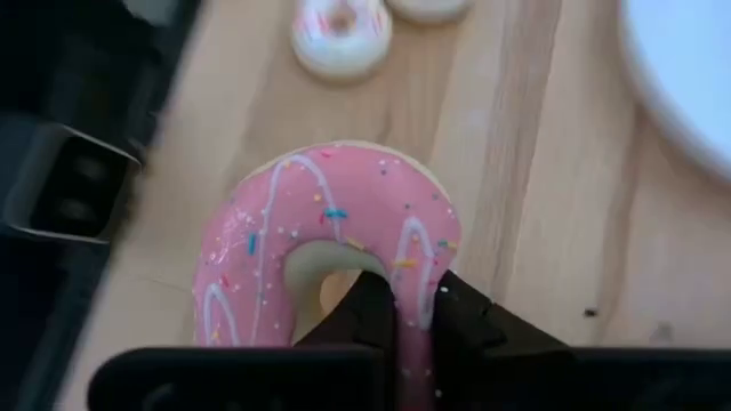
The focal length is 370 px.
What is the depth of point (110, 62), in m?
0.184
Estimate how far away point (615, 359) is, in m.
0.034
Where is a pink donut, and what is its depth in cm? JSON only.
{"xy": [344, 204], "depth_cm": 8.7}
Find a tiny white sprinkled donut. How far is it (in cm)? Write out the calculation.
Position in the image: (340, 27)
Endpoints: (292, 40), (390, 40)
Size in pixels = 390 - 292 = 98 px
True size: about 4.5 cm
Depth = focal length * true size / size in pixels = 370 * 4.5 / 98 = 17.0 cm
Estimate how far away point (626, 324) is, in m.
0.150
